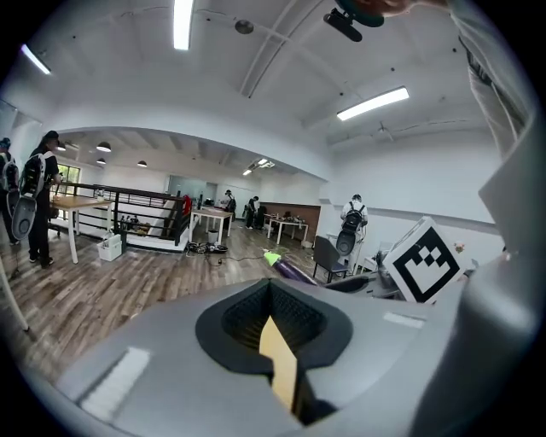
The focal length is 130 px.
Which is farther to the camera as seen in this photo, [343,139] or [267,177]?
[267,177]

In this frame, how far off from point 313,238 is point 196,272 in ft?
12.39

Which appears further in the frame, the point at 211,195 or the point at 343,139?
the point at 211,195

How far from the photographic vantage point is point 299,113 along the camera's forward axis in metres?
2.68

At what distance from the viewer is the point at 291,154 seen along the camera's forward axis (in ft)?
9.62

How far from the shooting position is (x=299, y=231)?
507.5 centimetres

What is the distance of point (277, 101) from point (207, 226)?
3958 mm

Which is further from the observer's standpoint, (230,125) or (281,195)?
(281,195)

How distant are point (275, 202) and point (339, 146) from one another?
3825mm

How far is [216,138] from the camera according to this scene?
7.122 feet

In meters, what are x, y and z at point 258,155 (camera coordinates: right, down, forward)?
(-0.273, -1.345, 2.696)

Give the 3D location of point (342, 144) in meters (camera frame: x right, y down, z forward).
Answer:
(2.058, -2.048, 3.122)

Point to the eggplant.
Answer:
(292, 271)

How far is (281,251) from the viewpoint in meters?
3.50

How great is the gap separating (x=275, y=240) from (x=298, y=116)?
12.928 feet

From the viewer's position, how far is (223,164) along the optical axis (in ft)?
17.28

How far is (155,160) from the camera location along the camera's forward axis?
4.08 metres

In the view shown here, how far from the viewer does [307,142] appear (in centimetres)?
311.9
